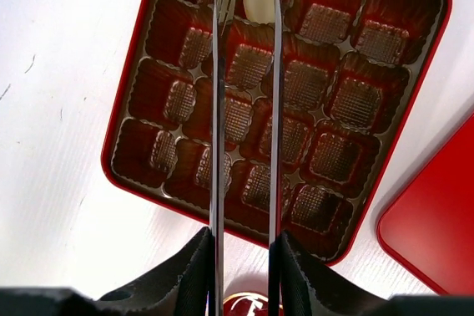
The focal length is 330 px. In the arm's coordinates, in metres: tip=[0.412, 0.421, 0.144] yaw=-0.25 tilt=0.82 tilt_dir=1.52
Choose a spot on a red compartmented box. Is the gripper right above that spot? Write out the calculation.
Red compartmented box: at (358, 53)
Spot straight below the gripper: (277, 209)
Error right in the image ≈ 0.054 m
Error up in the image ≈ 0.100 m
Image right, in the arm's axes = (cos(yaw), sin(yaw)) = (cos(-0.25), sin(-0.25)) = (0.969, -0.247)
Image up, in the arm's axes = (-sin(yaw), cos(yaw)) = (0.247, 0.969)
Move = error right × image right + error up × image up = 0.054 × (0.969, -0.247) + 0.100 × (0.247, 0.969) = (0.077, 0.084) m
New position = tip + move = (0.412, 0.421) + (0.077, 0.084) = (0.489, 0.505) m
Distance to move = √(0.077² + 0.084²) = 0.114 m
Lined up (within 0.02 m)? 0.114 ≥ 0.02, so no
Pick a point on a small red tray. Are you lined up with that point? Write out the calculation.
Small red tray: at (448, 226)
Spot straight below the gripper: (277, 209)
Error right in the image ≈ 0.128 m
Error up in the image ≈ -0.009 m
Image right, in the arm's axes = (cos(yaw), sin(yaw)) = (cos(-0.25), sin(-0.25)) = (0.969, -0.247)
Image up, in the arm's axes = (-sin(yaw), cos(yaw)) = (0.247, 0.969)
Move = error right × image right + error up × image up = 0.128 × (0.969, -0.247) + (-0.009) × (0.247, 0.969) = (0.122, -0.040) m
New position = tip + move = (0.412, 0.421) + (0.122, -0.040) = (0.534, 0.381) m
Distance to move = √(0.122² + (-0.040)²) = 0.128 m
Lined up (within 0.02 m)? 0.128 ≥ 0.02, so no
